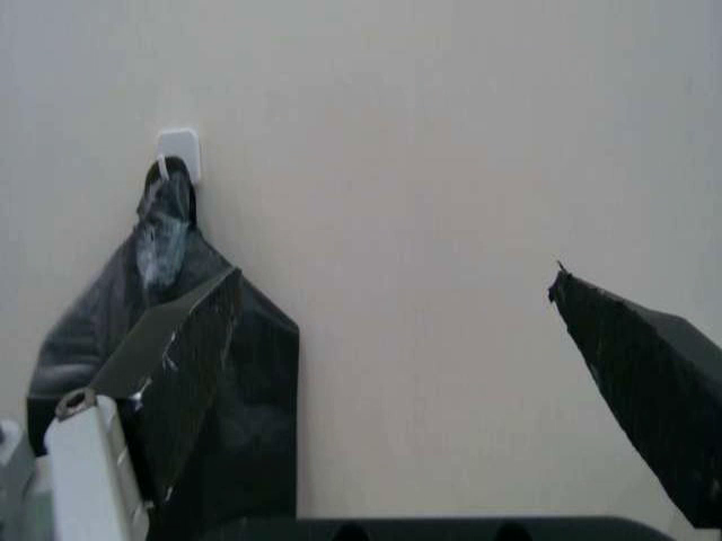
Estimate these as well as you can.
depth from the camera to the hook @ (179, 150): 0.43 metres.
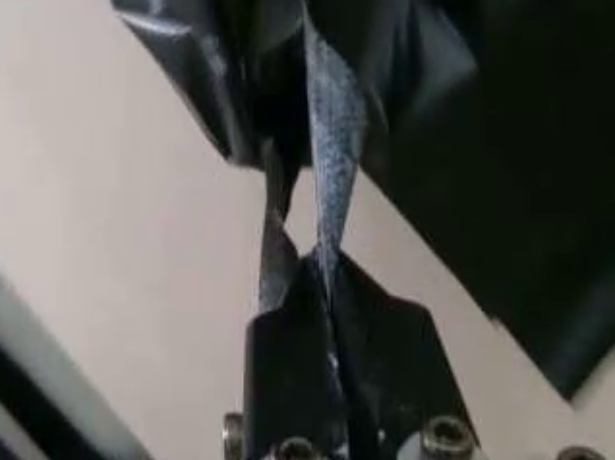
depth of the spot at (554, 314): 0.35 metres.
